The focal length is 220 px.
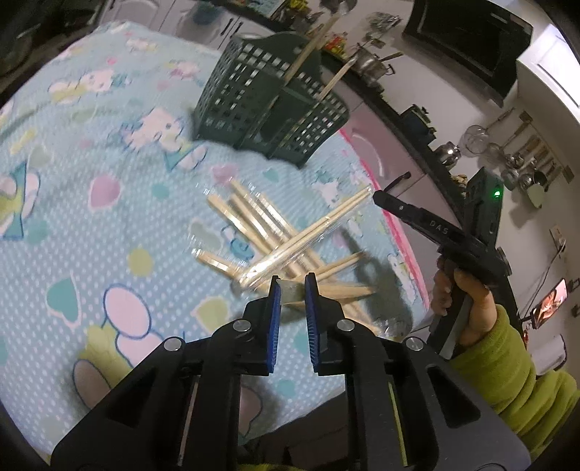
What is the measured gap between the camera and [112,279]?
0.104 meters

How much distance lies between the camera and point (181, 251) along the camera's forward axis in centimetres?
14.8

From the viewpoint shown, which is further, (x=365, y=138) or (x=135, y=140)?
(x=365, y=138)

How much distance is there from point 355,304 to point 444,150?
87.6 cm

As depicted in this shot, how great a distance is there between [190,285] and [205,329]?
31mm

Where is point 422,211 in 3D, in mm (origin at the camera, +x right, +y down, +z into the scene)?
(132, -19, 194)

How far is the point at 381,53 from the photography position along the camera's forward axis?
3.886ft

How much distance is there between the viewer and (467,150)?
82.4 cm

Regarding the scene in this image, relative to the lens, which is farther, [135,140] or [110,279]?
[135,140]

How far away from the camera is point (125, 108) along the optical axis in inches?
6.82

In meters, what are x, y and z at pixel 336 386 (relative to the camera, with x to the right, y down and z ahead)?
(0.041, 0.138, 0.160)

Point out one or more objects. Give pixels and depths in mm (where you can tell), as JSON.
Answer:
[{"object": "green slotted caddy", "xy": [268, 105], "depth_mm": 220}, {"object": "Hello Kitty cloth", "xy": [91, 203]}]

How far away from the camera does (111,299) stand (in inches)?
3.86

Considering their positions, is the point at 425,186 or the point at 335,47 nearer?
the point at 425,186

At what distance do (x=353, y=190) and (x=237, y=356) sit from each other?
396 mm

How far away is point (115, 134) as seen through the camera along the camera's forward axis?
0.152 meters

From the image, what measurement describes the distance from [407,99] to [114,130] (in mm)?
1475

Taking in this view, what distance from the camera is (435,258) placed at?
20.02 inches
